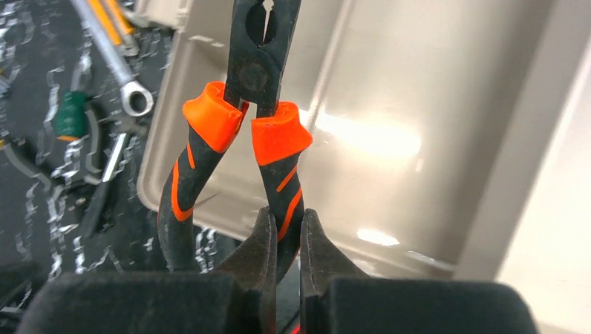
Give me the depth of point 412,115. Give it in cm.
25.8 cm
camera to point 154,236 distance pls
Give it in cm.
41.6 cm
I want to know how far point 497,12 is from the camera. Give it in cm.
24.8 cm
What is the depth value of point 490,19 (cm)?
24.9 cm
